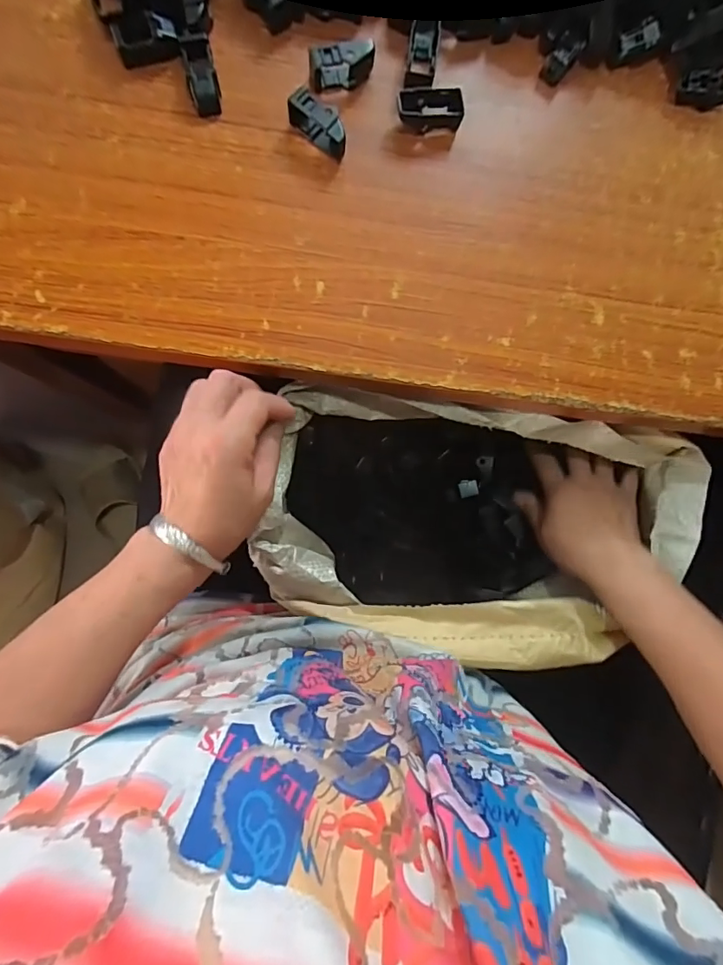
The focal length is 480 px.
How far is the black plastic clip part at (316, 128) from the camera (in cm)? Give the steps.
Edges: (287, 99), (345, 147)
Real size ≈ 5.6 cm
Apparent size = √((345 - 287)² + (147 - 99)²) = 75 px
Depth = focal length × real size / apparent size = 480 × 5.6 / 75 = 35.8 cm
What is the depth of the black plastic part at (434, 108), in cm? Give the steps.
Edges: (397, 110), (464, 110)
Real size ≈ 5.1 cm
Apparent size = 464 - 397 = 67 px
Depth = focal length × real size / apparent size = 480 × 5.1 / 67 = 36.5 cm
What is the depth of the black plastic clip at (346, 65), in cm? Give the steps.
Edges: (309, 65), (373, 65)
Real size ≈ 4.9 cm
Apparent size = 373 - 309 = 64 px
Depth = focal length × real size / apparent size = 480 × 4.9 / 64 = 36.8 cm
